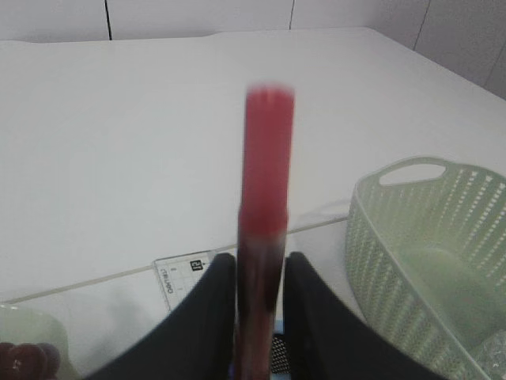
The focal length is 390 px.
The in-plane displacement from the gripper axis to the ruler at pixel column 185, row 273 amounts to 6.3 cm to the left and 13.0 cm down.
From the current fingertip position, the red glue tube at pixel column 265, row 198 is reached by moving 0.1 cm to the right, 3.2 cm up and 1.0 cm back.
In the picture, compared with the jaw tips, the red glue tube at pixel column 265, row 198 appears higher.
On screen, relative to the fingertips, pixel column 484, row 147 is higher.
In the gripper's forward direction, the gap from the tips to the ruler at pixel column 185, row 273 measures 18.8 cm.
